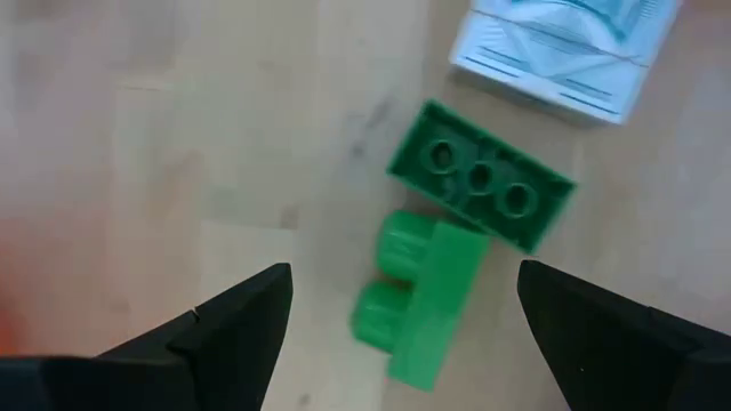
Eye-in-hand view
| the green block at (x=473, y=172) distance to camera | 14 cm |
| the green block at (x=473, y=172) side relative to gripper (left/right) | Right |
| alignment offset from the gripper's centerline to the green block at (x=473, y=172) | 3 cm right, then 2 cm up |
